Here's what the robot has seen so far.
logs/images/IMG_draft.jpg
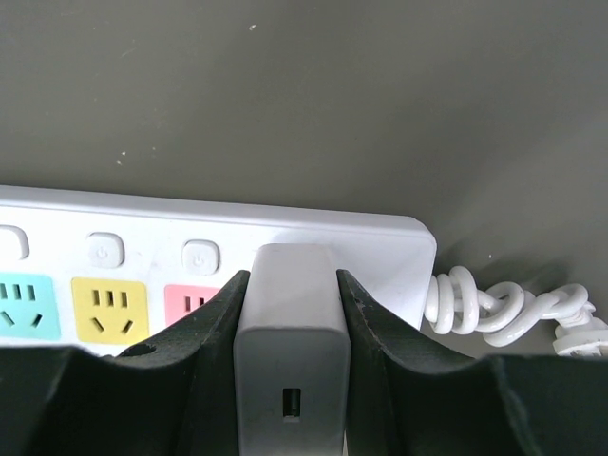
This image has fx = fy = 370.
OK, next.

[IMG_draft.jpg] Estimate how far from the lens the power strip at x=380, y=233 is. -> 16.3 cm
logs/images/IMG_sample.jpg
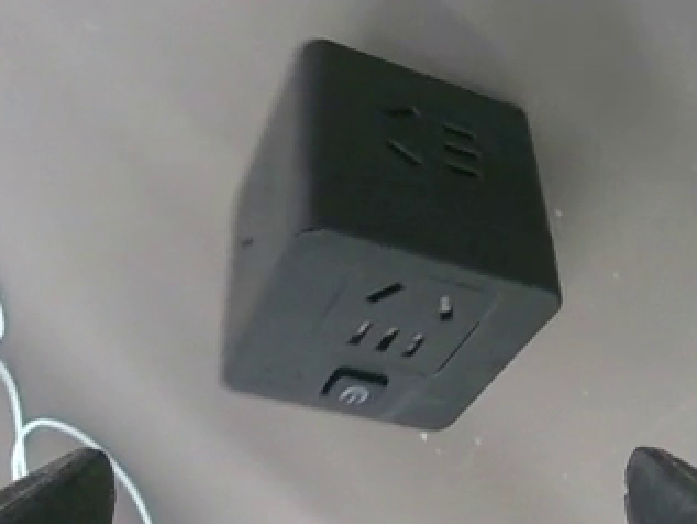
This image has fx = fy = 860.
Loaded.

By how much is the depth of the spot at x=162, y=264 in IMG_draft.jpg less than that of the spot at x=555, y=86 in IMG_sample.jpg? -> 4.4 cm
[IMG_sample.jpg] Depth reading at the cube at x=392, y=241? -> 16.4 cm
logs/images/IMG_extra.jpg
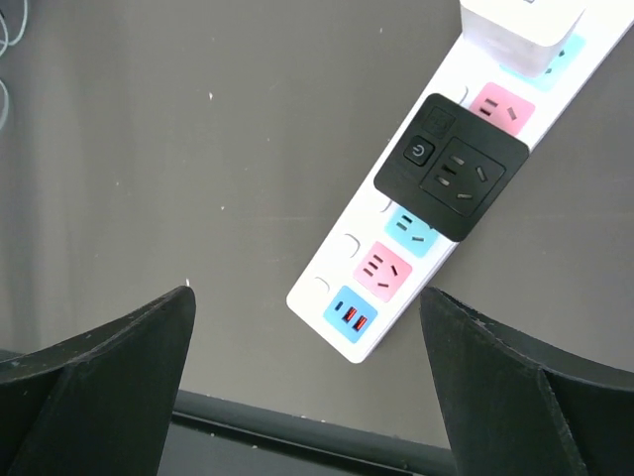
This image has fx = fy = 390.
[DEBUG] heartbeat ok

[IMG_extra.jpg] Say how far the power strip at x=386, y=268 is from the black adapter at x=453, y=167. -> 10.0 cm
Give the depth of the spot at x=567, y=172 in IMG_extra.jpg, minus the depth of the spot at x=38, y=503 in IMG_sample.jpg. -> 13.7 cm
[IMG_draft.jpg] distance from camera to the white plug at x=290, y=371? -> 9.9 cm
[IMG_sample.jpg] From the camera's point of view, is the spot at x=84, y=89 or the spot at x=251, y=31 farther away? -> the spot at x=84, y=89
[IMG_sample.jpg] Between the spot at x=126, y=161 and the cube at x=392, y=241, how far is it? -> 18.4 cm
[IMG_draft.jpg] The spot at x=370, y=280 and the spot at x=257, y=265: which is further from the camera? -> the spot at x=370, y=280
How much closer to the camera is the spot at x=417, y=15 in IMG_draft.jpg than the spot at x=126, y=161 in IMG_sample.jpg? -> 16.2 cm
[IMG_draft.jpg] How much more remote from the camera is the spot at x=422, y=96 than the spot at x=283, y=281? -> 4.7 cm
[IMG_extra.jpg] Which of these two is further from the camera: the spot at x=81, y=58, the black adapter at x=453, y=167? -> the spot at x=81, y=58
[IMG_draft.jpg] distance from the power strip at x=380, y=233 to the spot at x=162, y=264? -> 9.6 cm
